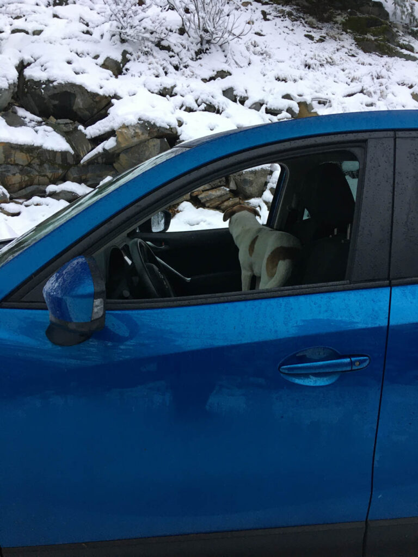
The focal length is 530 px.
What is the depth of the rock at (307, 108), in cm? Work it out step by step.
Opposite edges: (297, 114), (318, 114)
Real size ≈ 35.8 cm
Size in the image = 318 − 297 = 21 px
Distance = focal length × real size / size in the image = 530 × 35.8 / 21 = 903.5 cm
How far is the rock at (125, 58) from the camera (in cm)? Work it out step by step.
Opposite edges: (125, 49), (123, 67)
Real size ≈ 30.5 cm
Size in the image = √((125 − 123)² + (67 − 49)²) = 18 px
Distance = focal length × real size / size in the image = 530 × 30.5 / 18 = 898.1 cm
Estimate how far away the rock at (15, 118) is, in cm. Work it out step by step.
Opposite edges: (1, 113), (26, 125)
Real size ≈ 39.0 cm
Size in the image = √((26 − 1)² + (125 − 113)²) = 28 px
Distance = focal length × real size / size in the image = 530 × 39.0 / 28 = 738.2 cm
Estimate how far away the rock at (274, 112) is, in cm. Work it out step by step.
Opposite edges: (264, 109), (281, 112)
Real size ≈ 28.3 cm
Size in the image = √((281 − 264)² + (112 − 109)²) = 17 px
Distance = focal length × real size / size in the image = 530 × 28.3 / 17 = 882.3 cm
